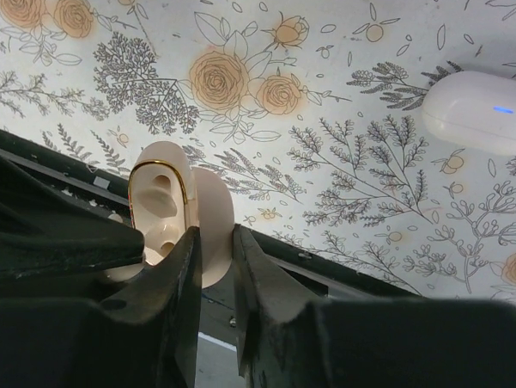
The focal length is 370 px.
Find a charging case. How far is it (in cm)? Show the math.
Pixel: (489, 113)
Endpoints: (482, 149), (499, 78)
Apparent size = √((499 − 482)² + (149 − 78)²) = 73 px
Real size ≈ 3.8 cm
Depth = focal length × real size / apparent size = 370 × 3.8 / 73 = 19.3 cm
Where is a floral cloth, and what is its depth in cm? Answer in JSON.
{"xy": [275, 70], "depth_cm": 23.3}
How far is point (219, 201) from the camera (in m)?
0.135
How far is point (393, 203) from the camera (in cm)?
26.3
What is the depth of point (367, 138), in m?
0.243
